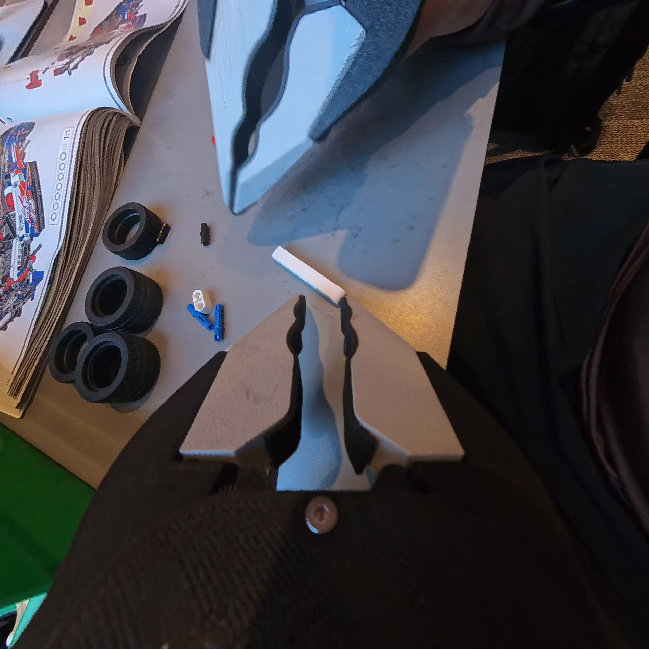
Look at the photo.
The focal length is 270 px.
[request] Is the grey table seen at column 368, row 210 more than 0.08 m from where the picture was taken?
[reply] Yes
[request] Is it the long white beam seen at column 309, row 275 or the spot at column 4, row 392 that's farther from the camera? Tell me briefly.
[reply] Probably the spot at column 4, row 392.
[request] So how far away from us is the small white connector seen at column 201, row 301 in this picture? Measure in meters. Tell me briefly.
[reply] Looks like 0.174 m.
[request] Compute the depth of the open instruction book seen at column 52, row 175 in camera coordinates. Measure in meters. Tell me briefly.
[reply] Maybe 0.220 m.
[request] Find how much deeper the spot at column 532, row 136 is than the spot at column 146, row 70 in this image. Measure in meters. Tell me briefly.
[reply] About 0.565 m.
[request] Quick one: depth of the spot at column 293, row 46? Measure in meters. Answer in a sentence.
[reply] The camera is 0.112 m from the spot at column 293, row 46.
